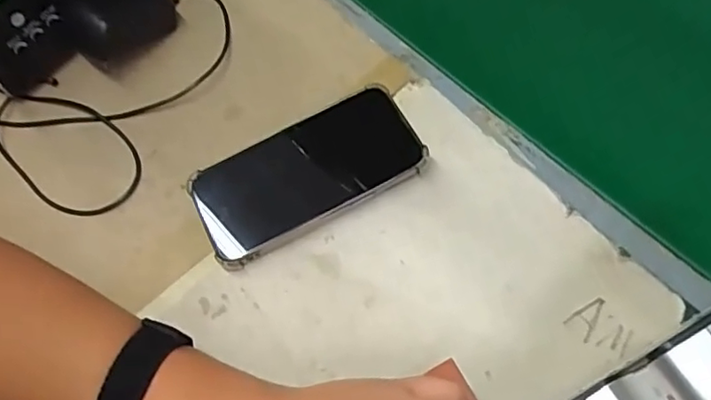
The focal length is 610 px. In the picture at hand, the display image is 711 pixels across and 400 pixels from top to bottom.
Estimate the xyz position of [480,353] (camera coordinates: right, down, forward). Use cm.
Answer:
(7.9, 9.7, 38.6)

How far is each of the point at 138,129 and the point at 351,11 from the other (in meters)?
0.198

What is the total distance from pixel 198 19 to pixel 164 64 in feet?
0.174

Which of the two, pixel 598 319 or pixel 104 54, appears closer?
pixel 598 319

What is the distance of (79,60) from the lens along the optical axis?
1.657 ft

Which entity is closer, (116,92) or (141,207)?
(141,207)

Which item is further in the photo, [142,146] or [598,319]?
[142,146]

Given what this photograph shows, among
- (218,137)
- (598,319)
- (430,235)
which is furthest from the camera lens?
(218,137)

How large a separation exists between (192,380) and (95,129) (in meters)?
0.265

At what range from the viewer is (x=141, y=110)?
1.609ft

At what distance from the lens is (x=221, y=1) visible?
0.523 meters

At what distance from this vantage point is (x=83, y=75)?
508 mm

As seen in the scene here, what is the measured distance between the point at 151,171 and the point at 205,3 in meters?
0.166

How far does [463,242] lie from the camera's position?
419 millimetres

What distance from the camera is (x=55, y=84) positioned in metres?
0.510

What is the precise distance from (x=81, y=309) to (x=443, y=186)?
24.4 centimetres

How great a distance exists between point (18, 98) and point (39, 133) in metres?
0.042

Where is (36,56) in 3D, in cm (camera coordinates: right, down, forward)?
(-25.5, -11.5, 48.9)

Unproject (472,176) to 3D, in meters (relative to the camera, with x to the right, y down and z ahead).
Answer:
(0.082, -0.017, 0.430)

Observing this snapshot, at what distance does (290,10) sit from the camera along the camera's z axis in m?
0.499

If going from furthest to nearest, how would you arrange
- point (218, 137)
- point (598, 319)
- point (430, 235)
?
1. point (218, 137)
2. point (430, 235)
3. point (598, 319)

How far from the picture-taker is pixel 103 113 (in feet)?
1.631

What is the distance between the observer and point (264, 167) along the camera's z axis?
45.5 cm
